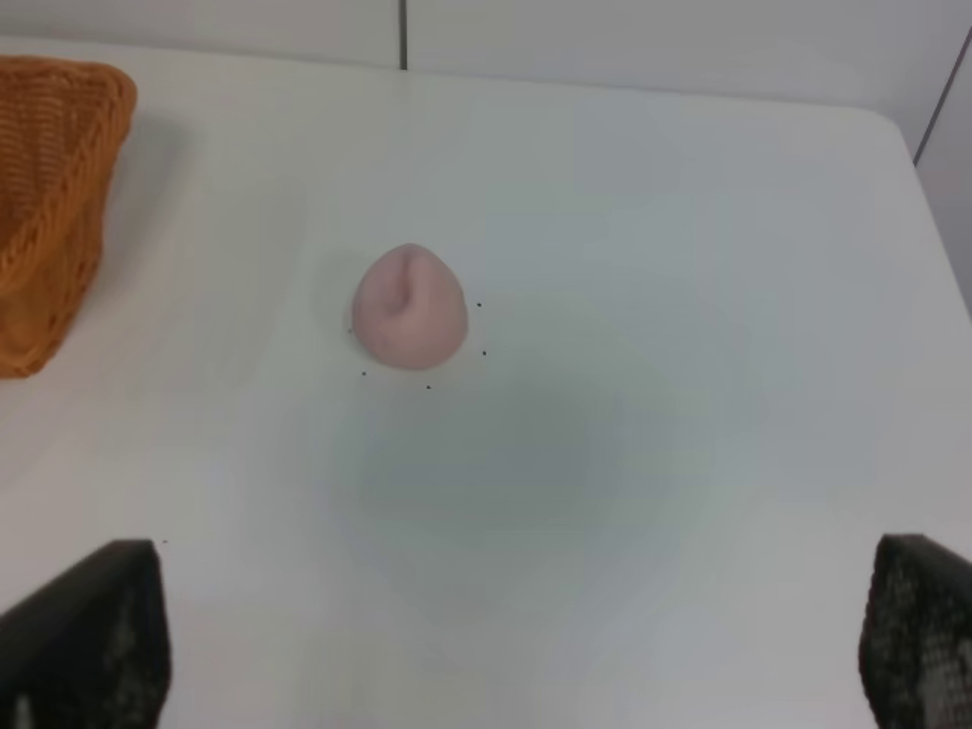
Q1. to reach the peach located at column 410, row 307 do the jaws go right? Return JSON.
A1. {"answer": false}

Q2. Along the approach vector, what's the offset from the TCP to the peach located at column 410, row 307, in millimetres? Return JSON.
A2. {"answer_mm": 354}

